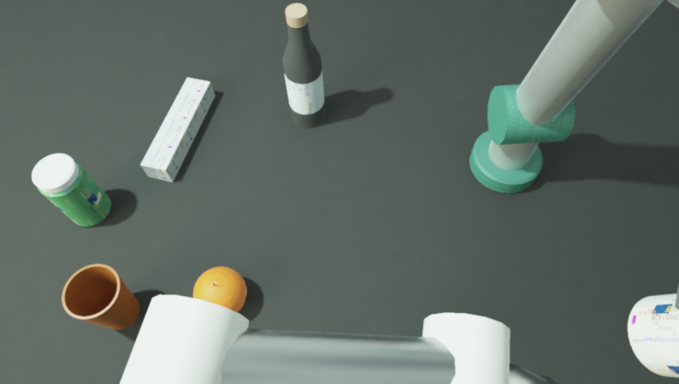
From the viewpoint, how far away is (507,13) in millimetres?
998

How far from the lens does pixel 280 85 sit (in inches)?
36.00

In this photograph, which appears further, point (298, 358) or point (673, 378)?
point (673, 378)

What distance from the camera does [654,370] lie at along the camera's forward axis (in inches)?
15.82

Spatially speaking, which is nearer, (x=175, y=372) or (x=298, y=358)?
(x=175, y=372)

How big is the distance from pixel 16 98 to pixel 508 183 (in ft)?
2.929

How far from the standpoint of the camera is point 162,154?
2.610 feet

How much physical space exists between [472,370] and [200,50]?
81.5cm

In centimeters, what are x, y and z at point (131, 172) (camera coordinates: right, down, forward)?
(-35.1, -3.3, 82.6)

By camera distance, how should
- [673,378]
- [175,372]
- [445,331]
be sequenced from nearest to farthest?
[175,372], [445,331], [673,378]

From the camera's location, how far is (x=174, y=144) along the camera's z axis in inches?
31.70

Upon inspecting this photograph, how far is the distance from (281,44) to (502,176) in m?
0.499

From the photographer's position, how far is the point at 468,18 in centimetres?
99.3

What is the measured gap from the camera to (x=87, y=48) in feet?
3.186

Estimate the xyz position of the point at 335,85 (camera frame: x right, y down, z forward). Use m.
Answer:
(-0.007, -0.200, 0.912)

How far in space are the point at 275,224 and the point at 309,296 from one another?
13.1 cm

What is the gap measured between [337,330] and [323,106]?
0.377 m

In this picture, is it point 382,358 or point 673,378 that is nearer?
point 382,358

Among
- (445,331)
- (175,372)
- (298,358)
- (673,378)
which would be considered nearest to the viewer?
(175,372)

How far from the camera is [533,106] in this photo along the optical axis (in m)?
0.627

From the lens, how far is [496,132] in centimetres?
70.3

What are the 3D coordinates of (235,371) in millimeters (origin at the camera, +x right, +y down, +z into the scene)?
(-69, 120, 326)

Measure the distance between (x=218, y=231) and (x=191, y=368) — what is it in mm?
469
